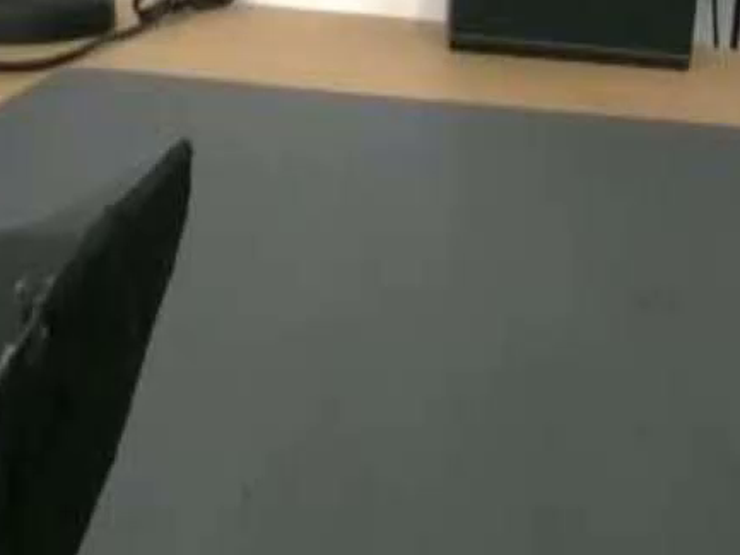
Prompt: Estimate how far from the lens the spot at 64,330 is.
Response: 9.8 centimeters

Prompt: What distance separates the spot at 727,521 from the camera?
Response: 21.8 centimeters

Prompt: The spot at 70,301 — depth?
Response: 9.9 centimeters

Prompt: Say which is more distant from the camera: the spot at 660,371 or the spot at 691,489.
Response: the spot at 660,371

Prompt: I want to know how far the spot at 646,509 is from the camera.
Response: 22.1 centimeters

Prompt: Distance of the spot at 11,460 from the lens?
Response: 8.8 centimeters

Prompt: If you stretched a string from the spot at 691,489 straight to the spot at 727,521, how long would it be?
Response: 1.2 centimeters

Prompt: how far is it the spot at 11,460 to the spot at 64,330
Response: 1.4 centimeters

